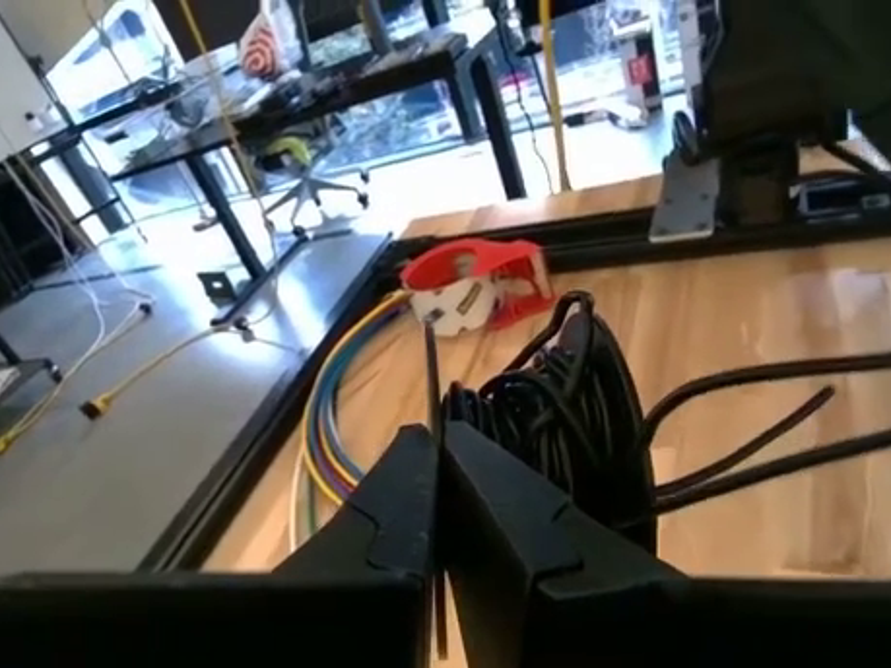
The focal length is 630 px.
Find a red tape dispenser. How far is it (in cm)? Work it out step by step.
Location: (474, 282)
Endpoints: (411, 301), (544, 267)
Size in the image = sqrt((544 - 411)^2 + (301 - 267)^2) = 137 px
True size: about 12.2 cm
Depth = focal length * true size / size in the image = 630 * 12.2 / 137 = 56.1 cm
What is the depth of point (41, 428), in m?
2.830
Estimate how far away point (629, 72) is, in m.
2.874
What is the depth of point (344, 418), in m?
0.551
